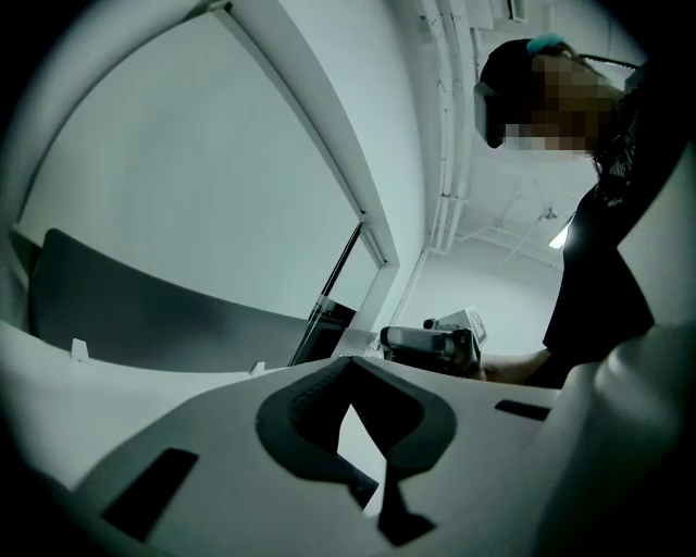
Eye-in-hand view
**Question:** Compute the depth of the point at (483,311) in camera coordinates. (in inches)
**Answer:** 89.1 in

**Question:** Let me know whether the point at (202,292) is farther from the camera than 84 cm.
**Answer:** No

